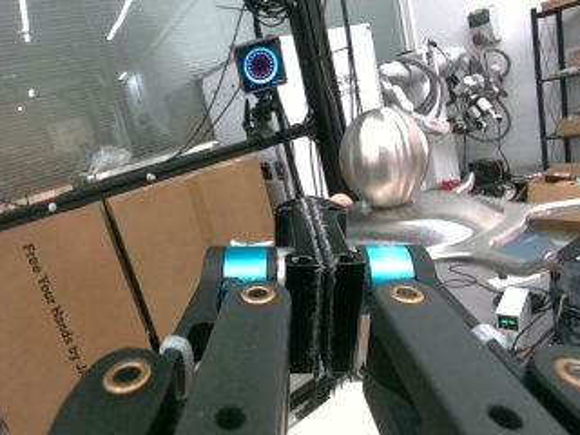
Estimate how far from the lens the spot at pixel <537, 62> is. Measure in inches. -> The depth is 106.8 inches.
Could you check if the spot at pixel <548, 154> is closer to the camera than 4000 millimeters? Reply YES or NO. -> YES
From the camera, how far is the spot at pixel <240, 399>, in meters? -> I'd estimate 0.049 meters.
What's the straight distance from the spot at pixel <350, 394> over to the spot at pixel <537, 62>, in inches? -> Estimated: 114.7 inches.
